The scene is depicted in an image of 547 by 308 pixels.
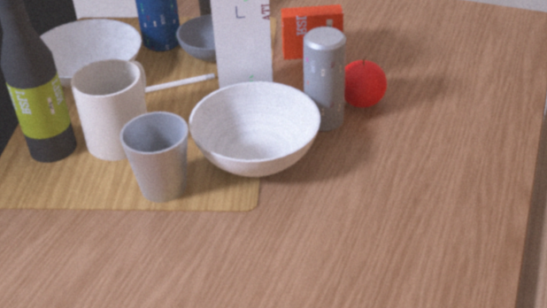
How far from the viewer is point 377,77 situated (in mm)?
929

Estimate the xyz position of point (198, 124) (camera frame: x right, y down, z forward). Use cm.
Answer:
(-9.4, -3.7, 87.8)

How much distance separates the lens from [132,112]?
864 mm

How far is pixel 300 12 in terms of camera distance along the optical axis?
1.026 meters

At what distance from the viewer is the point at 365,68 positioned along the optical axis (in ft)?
3.056

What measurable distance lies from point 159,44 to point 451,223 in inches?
21.07

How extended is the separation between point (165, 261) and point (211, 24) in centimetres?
46.8

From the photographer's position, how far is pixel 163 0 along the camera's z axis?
3.388 feet

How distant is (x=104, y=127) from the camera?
2.827ft

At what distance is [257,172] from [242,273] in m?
0.126

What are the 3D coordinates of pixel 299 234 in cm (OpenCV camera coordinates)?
(3.0, 9.0, 78.9)

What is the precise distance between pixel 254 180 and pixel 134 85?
187mm

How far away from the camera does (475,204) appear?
2.671ft

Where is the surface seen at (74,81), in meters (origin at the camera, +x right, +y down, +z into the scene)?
(-0.247, -0.090, 0.866)

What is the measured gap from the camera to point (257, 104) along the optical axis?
0.925m

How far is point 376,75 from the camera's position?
92.9 cm
